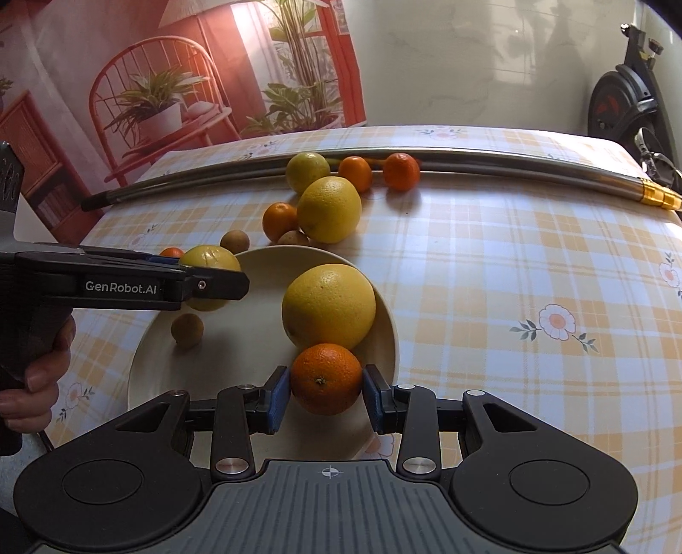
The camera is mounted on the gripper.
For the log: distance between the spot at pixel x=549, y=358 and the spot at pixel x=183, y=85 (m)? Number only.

1.064

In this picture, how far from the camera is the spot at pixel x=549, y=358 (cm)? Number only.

17.4

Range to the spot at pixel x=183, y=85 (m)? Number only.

0.738

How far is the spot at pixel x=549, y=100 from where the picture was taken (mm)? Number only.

919

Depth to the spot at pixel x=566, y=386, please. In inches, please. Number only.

6.2

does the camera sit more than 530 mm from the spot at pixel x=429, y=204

no

